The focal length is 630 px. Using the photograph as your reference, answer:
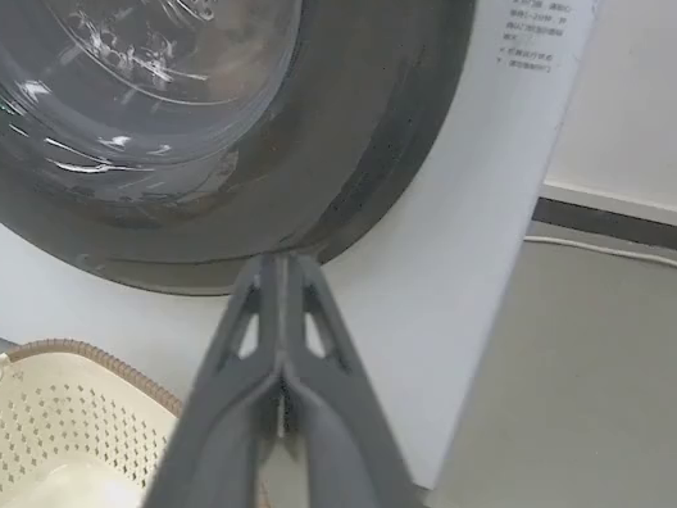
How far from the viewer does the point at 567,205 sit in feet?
3.229

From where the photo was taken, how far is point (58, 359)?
550 millimetres

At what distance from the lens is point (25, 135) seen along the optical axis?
0.469 metres

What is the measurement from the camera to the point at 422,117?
1.077 feet

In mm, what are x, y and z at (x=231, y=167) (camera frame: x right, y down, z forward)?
(-69, -56, 400)

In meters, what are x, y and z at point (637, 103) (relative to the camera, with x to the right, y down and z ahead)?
(0.397, -0.201, 0.875)

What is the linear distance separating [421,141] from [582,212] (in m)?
0.721

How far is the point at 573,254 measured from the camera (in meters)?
0.964

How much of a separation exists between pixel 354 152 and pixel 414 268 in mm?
133

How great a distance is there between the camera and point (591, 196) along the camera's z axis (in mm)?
967

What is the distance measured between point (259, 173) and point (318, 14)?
0.105 meters

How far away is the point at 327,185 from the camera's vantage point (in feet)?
1.220

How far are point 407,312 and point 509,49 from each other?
210mm

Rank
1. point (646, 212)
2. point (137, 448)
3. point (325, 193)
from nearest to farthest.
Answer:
1. point (325, 193)
2. point (137, 448)
3. point (646, 212)

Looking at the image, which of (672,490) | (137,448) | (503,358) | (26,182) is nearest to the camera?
(26,182)

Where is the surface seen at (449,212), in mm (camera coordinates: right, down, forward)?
(72, -27, 422)

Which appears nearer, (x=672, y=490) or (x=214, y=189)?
(x=214, y=189)

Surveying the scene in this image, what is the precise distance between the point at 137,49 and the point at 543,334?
613 mm

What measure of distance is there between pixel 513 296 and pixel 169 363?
19.22 inches

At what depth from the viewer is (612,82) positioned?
870mm

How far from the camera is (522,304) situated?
0.875m

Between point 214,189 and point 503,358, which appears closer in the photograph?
point 214,189

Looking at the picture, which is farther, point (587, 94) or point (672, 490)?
point (587, 94)
